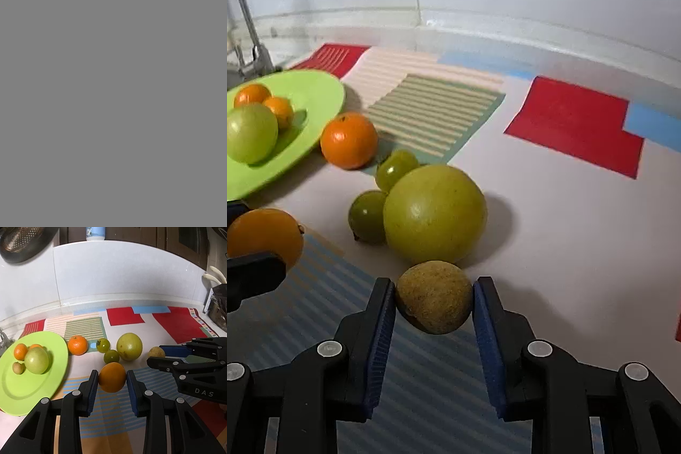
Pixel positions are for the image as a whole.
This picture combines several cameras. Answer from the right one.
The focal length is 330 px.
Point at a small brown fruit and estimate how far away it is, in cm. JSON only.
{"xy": [435, 298], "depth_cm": 10.8}
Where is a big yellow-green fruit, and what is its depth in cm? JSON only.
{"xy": [435, 214], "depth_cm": 14.3}
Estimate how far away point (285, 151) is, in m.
0.237
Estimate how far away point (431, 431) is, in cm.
11.2
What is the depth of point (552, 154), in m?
0.223
